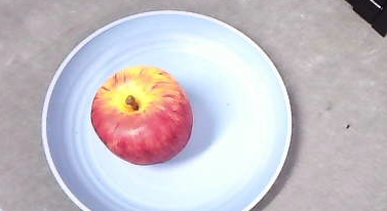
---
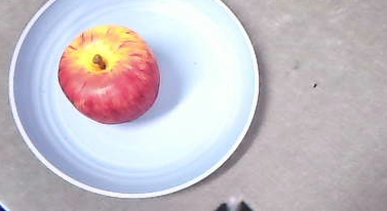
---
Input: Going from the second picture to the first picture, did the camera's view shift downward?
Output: No
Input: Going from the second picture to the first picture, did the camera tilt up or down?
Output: Up
